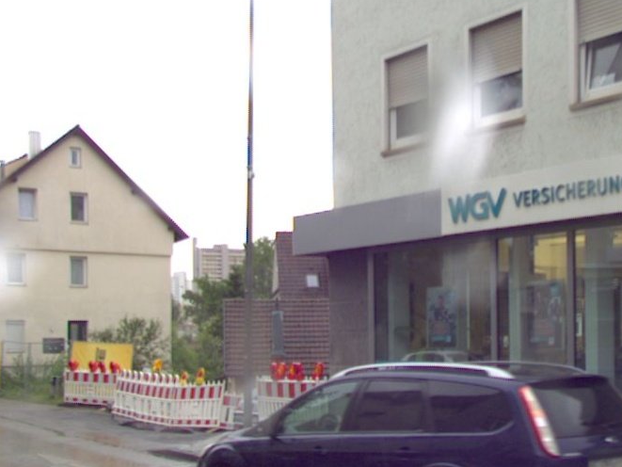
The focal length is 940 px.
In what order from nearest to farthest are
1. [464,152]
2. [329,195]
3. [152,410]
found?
[464,152], [329,195], [152,410]

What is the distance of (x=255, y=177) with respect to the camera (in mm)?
19550

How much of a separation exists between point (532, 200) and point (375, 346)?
153 inches

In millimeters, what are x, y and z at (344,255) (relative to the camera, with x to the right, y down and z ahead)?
(580, 377, 15919)

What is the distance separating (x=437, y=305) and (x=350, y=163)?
10.7ft

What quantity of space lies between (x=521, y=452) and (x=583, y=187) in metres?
5.75

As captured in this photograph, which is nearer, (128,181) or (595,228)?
(595,228)

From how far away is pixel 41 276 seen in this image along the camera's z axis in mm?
42850

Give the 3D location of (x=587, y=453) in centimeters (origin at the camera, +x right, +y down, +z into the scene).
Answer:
(174, 134, 574)

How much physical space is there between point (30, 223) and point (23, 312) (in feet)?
12.8

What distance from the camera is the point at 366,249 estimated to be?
15147 millimetres

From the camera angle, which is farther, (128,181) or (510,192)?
(128,181)

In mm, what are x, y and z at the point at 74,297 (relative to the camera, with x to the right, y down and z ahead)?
(-10818, 2900, 43435)

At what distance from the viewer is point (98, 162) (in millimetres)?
44745

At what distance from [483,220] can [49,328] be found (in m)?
33.6

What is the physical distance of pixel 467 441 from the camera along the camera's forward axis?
6.43 meters

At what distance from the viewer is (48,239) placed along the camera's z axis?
141 feet

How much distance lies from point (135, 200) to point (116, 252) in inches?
105

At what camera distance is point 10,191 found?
4251 cm

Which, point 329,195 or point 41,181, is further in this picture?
point 41,181

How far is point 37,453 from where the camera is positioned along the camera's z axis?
4159 centimetres

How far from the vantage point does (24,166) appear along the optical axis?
172 feet

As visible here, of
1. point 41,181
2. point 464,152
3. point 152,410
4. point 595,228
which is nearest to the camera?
point 595,228
